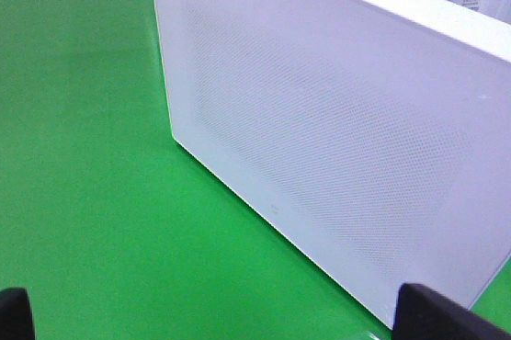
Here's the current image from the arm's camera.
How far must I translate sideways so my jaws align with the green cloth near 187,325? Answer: 2.1 cm left
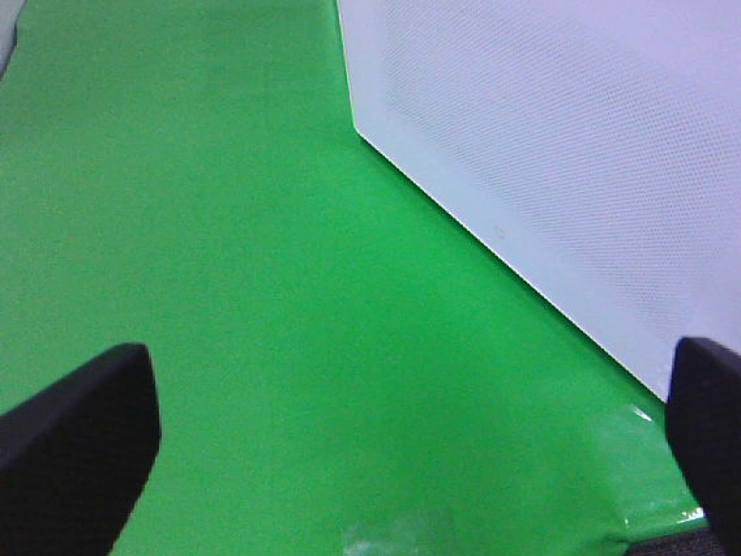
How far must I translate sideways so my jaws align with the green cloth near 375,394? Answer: 2.1 cm left
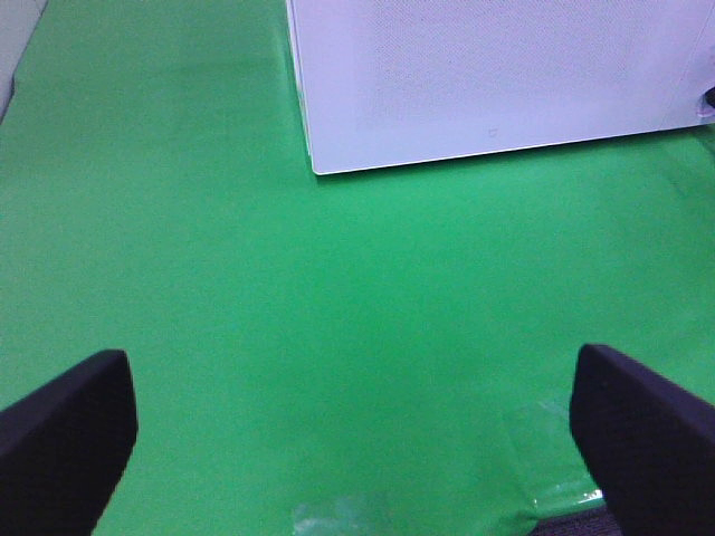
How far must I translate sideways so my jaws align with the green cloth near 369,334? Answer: 1.5 cm right
